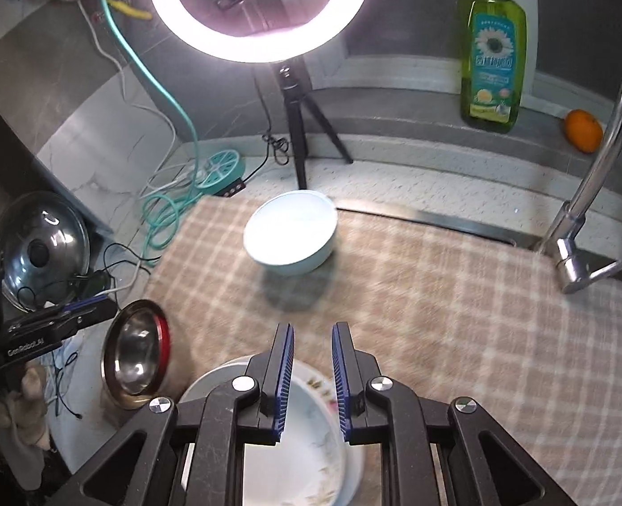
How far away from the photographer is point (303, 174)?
434mm

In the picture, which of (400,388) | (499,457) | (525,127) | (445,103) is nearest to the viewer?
(499,457)

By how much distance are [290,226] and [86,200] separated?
481mm

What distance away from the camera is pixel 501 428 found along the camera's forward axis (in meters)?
0.051

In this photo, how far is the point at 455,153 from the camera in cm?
36.4

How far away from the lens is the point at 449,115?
352mm

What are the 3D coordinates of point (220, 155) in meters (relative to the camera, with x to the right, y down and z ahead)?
(-0.199, -0.215, 0.560)

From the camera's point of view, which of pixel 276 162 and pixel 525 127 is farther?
pixel 276 162

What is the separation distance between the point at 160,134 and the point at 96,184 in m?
0.208

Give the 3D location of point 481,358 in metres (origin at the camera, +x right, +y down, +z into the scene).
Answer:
(0.173, 0.106, 0.226)

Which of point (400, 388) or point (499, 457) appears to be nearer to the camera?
point (499, 457)

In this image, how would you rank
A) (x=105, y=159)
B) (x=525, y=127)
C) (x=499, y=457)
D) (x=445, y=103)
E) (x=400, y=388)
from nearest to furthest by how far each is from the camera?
(x=499, y=457) < (x=400, y=388) < (x=525, y=127) < (x=445, y=103) < (x=105, y=159)

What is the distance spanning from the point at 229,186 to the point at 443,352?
453 millimetres

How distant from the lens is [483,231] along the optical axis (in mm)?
328

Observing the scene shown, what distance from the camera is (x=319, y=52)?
42.5 cm

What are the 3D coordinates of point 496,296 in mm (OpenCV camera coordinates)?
(206, 47, 252)

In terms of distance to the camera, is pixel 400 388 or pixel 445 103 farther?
pixel 445 103

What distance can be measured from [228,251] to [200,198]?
0.158 metres

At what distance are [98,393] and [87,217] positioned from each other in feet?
1.391

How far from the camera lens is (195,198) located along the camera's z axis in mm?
520

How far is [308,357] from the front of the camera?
0.923 feet

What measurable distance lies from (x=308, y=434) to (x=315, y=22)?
0.422 m

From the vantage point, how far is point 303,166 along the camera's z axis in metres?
0.425
